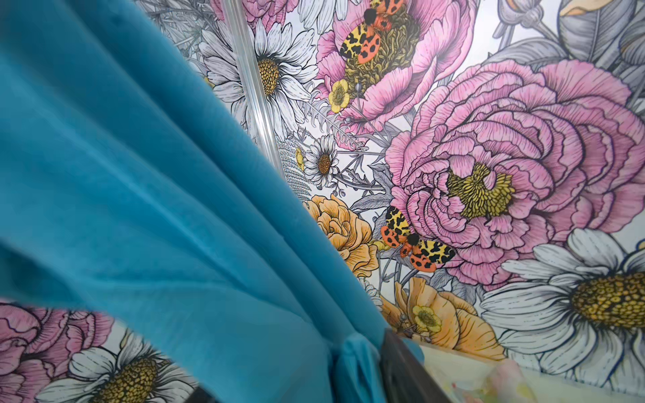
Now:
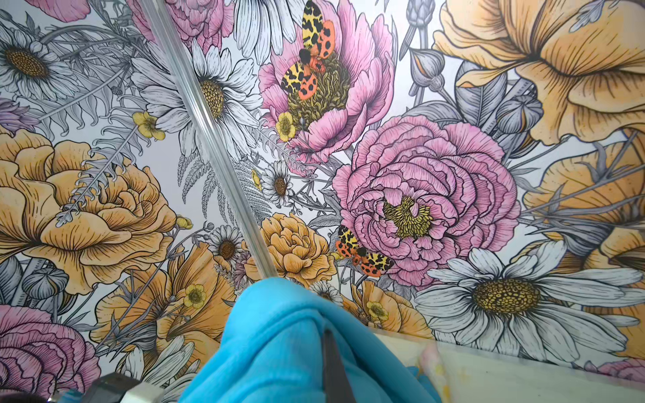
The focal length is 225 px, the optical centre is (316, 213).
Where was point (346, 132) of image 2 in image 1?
[409, 93]
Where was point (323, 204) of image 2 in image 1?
[371, 181]
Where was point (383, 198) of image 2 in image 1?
[448, 169]
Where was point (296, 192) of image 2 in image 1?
[342, 170]
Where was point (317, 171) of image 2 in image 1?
[369, 143]
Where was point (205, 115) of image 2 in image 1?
[258, 92]
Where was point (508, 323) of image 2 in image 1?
[632, 344]
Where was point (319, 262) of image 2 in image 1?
[358, 253]
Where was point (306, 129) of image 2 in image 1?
[362, 95]
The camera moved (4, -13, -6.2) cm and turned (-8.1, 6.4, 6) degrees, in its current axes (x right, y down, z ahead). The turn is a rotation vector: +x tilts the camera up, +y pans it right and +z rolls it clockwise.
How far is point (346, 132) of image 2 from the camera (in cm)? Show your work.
In image 1: (409, 93)
Lens distortion: small, but non-square pixels can throw off triangulation
Depth by eye ≈ 47.5 cm
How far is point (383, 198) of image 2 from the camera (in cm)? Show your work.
In image 1: (448, 169)
Lens distortion: small
Without the rotation = (448, 169) rotated by (8.1, -6.4, -6) degrees = (414, 126)
Shift in y = 126 - 198 = -72 px
Pixels from centre = 126 - 213 = -87 px
Depth = (focal length × move down - pixels from centre × move ahead) / shift = (225 × (-13) - (-87) × (-6.2)) / (-72) = (-2925 - 539.4) / (-72) = -3464.4 / (-72) = 48.1 cm
